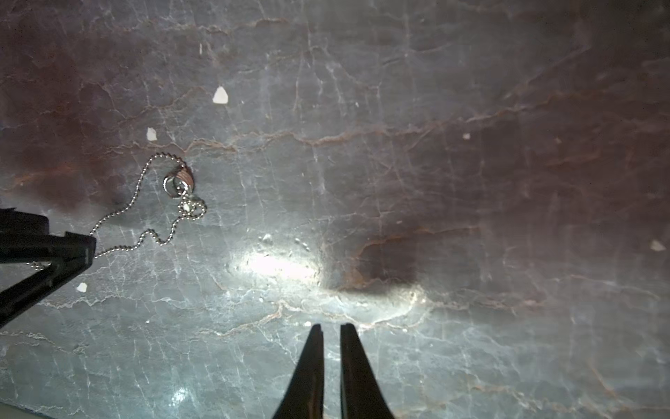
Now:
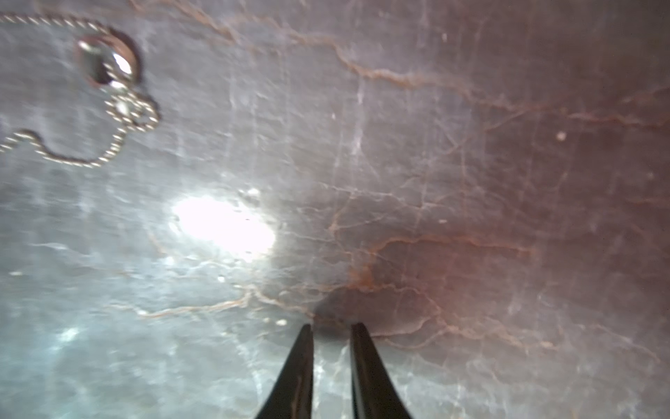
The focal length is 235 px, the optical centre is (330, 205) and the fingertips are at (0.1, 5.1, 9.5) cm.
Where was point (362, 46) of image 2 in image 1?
[308, 128]
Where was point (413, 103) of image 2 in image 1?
[350, 150]
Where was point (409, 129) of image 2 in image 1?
[353, 167]
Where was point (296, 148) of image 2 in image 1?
[286, 201]
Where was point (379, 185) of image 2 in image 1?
[345, 209]
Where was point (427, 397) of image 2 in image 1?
[439, 368]
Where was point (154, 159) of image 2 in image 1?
[208, 232]
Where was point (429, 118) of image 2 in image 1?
[364, 156]
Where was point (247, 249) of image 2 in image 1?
[273, 275]
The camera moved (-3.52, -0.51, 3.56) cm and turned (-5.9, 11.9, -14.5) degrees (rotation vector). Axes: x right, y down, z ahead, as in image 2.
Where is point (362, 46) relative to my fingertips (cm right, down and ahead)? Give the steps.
In image 1: (308, 128)
Lens distortion: small
Without the rotation = (308, 128) rotated by (5.9, -11.9, 14.5) degrees = (281, 87)
Disparity in x = 281 − 362 = -81 px
Pixels from centre = 281 − 330 = -49 px
Depth = (focal length × move right − pixels from centre × move ahead) / disparity = (235 × (-3.52) − (-49) × 3.56) / (-81) = (-827.2 − (-174.44)) / (-81) = -652.76 / (-81) = 8.1 cm
Right of the camera ≈ 1.1 cm
Down from the camera ≈ -5.1 cm
From the fingertips = (right, down, depth) − fingertips = (1.1, -5.1, 8.1) − (0.1, 5.1, 9.5) = (1.0, -10.2, -1.4) cm
Between the fingers? no
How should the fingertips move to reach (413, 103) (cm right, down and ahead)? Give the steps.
In image 1: (350, 150)
Lens distortion: small
Without the rotation = (350, 150) rotated by (5.9, -11.9, 14.5) degrees = (318, 125)
Disparity in x = 318 − 413 = -95 px
Pixels from centre = 318 − 330 = -12 px
Depth = (focal length × move right − pixels from centre × move ahead) / disparity = (235 × (-3.52) − (-12) × 3.56) / (-95) = (-827.2 − (-42.72)) / (-95) = -784.48 / (-95) = 8.3 cm
Right of the camera ≈ 2.9 cm
Down from the camera ≈ -3.3 cm
From the fingertips = (right, down, depth) − fingertips = (2.9, -3.3, 8.3) − (0.1, 5.1, 9.5) = (2.8, -8.4, -1.2) cm
Between the fingers? no
